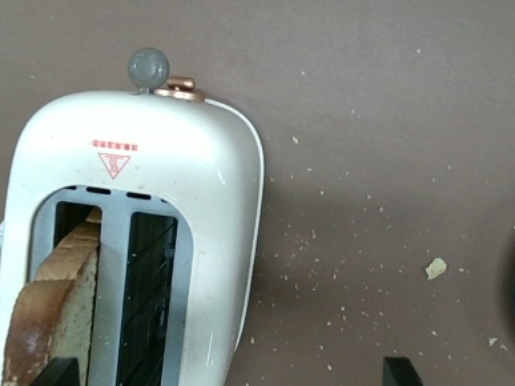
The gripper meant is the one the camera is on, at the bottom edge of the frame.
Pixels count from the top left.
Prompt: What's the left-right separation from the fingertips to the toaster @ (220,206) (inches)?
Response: Left 0.5 in.

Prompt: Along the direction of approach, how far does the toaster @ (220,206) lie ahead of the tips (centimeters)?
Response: About 11.0 cm.

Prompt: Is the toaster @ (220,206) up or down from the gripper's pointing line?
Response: Up.

